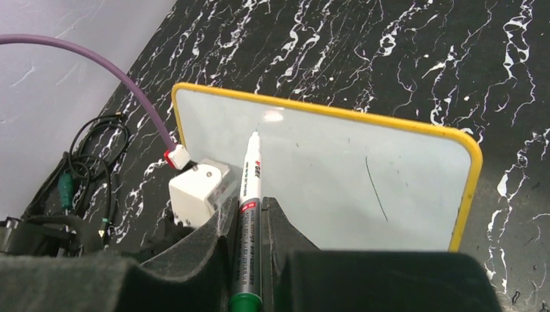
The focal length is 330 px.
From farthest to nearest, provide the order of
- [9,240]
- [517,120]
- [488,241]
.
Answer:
[517,120], [488,241], [9,240]

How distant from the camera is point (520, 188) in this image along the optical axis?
34.9 centimetres

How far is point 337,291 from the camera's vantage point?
3.1 centimetres

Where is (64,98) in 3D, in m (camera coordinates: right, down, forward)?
(-0.461, -0.127, 0.705)

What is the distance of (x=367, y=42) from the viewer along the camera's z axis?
52.5 centimetres

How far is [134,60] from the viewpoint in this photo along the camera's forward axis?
0.81 metres

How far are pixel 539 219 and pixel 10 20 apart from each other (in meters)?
0.86

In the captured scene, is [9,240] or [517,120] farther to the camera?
[517,120]

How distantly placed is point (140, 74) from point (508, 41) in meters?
0.68

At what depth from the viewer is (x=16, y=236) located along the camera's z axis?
219mm

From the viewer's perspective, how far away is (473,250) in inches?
13.33

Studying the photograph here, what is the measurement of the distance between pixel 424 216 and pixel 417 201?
1.2 centimetres

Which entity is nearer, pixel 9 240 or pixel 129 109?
pixel 9 240

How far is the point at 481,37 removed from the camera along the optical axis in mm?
452

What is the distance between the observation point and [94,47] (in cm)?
73.4

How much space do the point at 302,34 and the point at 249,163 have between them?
0.48 meters

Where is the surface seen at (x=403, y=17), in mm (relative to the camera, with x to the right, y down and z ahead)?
(200, -216, 520)

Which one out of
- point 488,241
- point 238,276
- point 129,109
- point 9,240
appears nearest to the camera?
point 238,276

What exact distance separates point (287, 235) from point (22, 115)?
0.76 metres

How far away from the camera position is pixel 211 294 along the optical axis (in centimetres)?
7.4

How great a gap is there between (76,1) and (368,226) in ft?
2.46

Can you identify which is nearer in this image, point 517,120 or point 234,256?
point 234,256

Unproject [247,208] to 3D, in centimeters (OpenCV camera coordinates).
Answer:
(-1.1, 2.2, 13.7)
